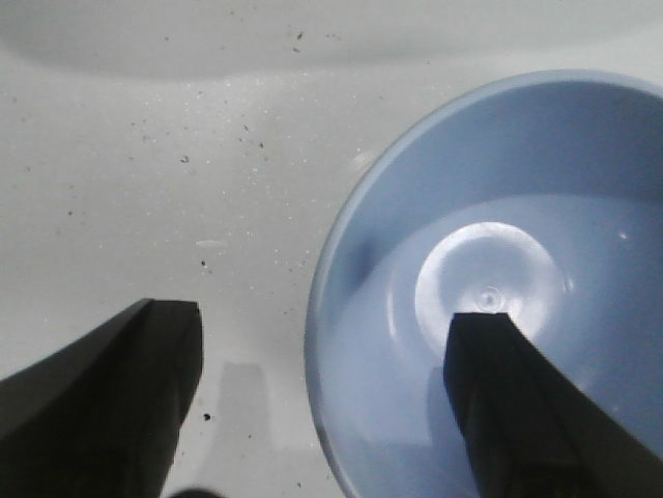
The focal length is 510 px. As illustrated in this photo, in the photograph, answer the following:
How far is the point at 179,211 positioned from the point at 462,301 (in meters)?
0.11

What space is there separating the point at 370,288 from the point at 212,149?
2.91 inches

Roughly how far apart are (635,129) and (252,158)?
11.9 centimetres

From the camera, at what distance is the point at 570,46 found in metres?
0.19

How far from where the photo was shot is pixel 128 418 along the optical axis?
7.6cm

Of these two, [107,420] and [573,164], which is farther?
[573,164]

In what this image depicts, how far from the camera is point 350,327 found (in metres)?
0.17

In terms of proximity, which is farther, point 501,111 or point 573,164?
point 573,164

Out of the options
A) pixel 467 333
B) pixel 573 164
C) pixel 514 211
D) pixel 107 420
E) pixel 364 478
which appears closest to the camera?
pixel 107 420

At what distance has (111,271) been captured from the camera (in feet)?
0.58

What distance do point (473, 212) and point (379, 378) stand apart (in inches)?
2.67

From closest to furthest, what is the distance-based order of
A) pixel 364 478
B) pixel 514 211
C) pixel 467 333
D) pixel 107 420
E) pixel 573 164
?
pixel 107 420 < pixel 467 333 < pixel 364 478 < pixel 573 164 < pixel 514 211

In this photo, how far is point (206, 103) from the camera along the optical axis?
178mm

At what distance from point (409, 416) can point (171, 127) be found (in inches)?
5.00

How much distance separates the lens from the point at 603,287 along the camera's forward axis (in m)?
0.18

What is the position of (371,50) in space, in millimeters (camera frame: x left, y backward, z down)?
(-14, -182, -63)

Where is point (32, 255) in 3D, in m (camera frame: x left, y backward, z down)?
(0.102, -0.175, 0.010)

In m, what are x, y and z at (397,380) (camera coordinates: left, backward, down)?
(-0.022, -0.174, 0.053)

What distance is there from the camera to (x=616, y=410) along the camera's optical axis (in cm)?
16.9

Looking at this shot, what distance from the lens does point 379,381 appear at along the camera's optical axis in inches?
6.67

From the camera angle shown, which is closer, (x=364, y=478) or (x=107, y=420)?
(x=107, y=420)

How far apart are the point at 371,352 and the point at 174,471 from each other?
8.3 centimetres

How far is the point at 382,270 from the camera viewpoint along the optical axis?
0.588 ft
